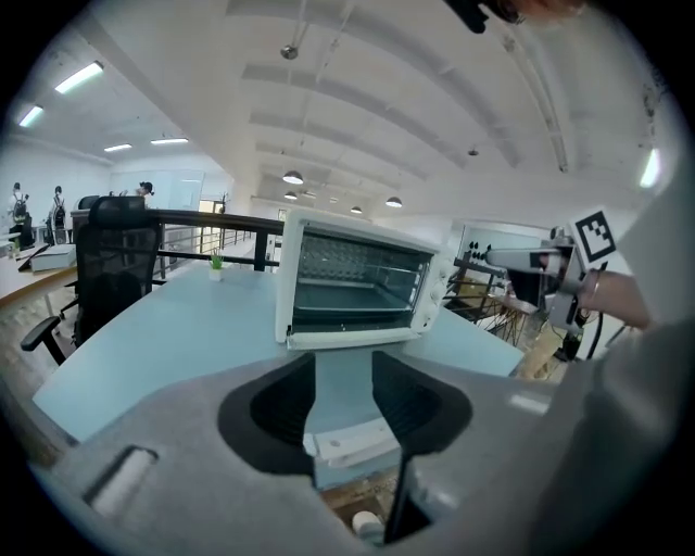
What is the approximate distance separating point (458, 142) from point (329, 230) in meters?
4.635

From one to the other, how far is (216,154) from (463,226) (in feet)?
23.156

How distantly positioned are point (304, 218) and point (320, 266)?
0.968 ft

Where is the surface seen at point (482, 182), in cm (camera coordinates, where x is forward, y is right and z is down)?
(336.3, 368.3, -249.6)

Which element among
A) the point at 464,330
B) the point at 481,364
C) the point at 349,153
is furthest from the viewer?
the point at 349,153

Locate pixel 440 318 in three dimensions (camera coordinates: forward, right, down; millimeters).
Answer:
(613, 384, 184)

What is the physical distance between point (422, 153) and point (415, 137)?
68.2 centimetres

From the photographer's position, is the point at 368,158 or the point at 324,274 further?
the point at 368,158

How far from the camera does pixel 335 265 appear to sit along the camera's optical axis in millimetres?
549

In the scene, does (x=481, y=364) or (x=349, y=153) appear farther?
(x=349, y=153)

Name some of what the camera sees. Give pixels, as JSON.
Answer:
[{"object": "handle", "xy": [350, 440]}]

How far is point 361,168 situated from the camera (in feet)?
16.453

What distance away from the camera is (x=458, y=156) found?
3.216 m

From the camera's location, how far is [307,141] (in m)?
3.760

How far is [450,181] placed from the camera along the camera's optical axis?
13.478 ft

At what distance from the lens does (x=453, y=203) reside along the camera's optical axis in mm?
4141

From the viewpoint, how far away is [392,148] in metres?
3.745

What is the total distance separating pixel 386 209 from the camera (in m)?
6.030
